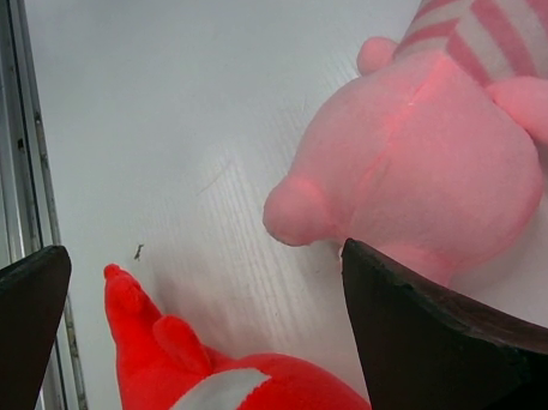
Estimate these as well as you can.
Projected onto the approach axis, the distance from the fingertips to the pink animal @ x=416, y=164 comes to 6 centimeters.
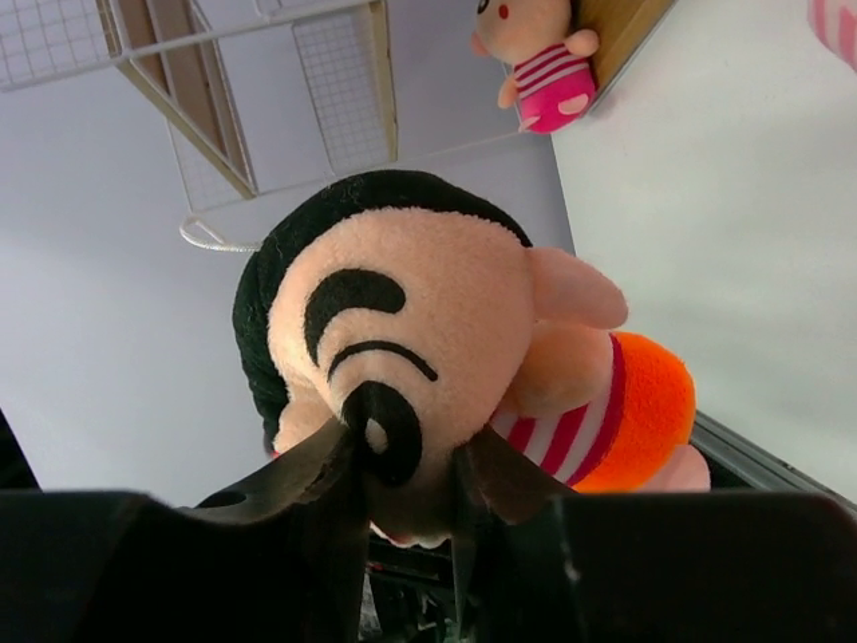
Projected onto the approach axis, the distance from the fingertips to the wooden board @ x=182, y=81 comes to 33 centimeters.
